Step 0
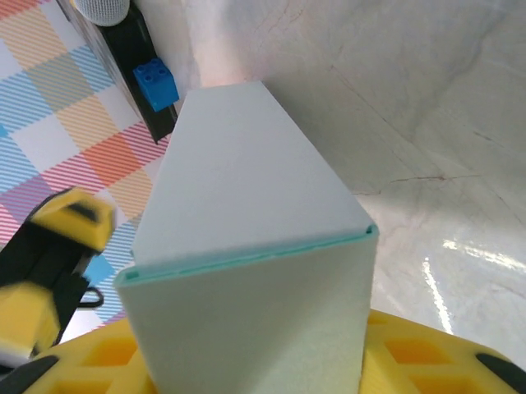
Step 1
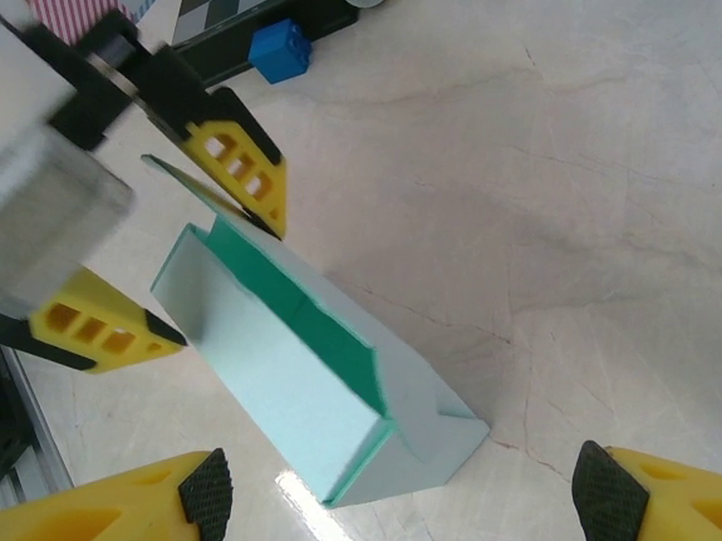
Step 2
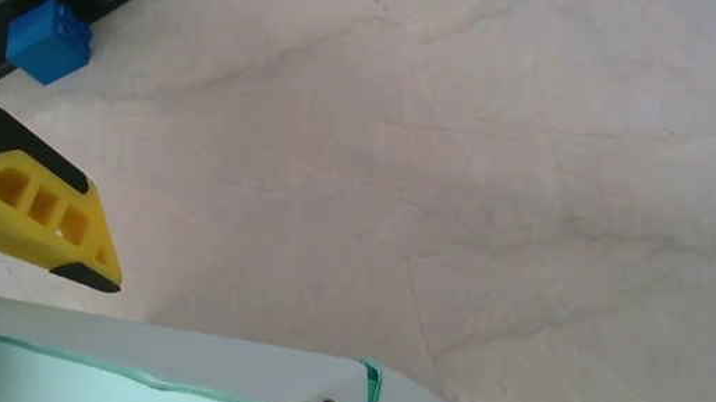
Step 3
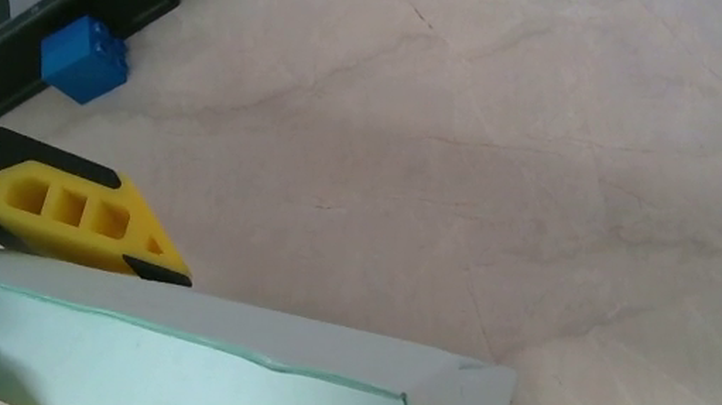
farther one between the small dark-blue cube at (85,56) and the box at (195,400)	small dark-blue cube
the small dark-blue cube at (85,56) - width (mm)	54
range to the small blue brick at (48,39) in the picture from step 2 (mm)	337
